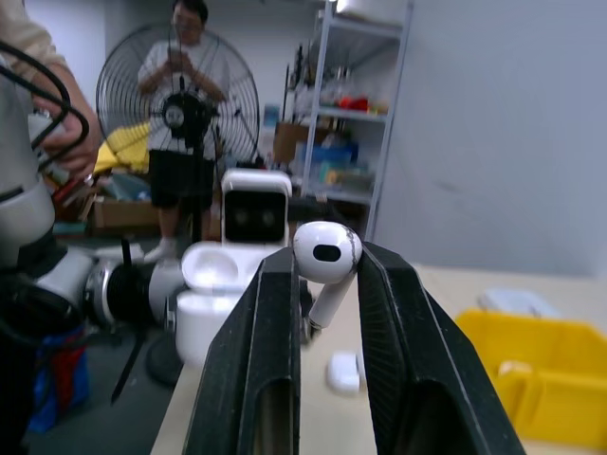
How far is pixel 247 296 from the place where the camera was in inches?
2.90

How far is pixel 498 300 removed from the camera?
0.617 m

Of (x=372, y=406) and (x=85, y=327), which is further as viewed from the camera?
(x=85, y=327)

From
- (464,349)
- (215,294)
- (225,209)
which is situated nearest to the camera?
(464,349)

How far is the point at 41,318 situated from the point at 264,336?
313mm

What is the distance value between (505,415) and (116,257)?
345 mm

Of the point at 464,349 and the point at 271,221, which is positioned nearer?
the point at 464,349

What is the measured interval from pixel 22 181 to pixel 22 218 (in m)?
0.028

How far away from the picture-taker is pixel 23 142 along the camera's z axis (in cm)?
27.9

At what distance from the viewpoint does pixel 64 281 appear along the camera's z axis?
31.1 centimetres

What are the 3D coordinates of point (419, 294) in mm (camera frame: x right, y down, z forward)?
(23, 13, 72)

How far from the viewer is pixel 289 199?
0.254 metres

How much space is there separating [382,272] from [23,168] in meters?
0.306

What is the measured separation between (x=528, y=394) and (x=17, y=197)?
1.478 ft

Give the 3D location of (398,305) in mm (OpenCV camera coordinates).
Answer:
(18, 15, 69)

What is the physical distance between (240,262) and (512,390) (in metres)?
0.293

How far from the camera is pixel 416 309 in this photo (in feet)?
0.225

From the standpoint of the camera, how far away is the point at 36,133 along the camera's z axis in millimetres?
316

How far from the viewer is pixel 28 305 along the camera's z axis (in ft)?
0.957

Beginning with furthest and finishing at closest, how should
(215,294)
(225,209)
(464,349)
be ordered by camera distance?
(225,209)
(215,294)
(464,349)

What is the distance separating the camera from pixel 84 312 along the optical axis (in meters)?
0.318

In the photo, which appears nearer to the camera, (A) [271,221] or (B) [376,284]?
(B) [376,284]

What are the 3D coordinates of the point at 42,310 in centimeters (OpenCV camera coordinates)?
(-20.5, 6.7, 29.6)
